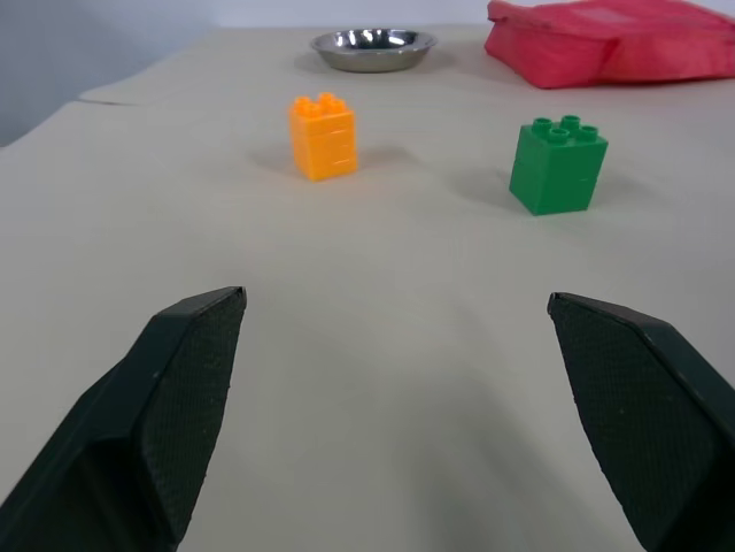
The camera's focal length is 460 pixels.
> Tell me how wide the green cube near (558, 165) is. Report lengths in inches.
1.7 inches
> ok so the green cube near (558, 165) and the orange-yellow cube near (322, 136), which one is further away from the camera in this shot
The orange-yellow cube
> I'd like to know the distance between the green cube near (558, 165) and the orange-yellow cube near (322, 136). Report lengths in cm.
13.2 centimetres
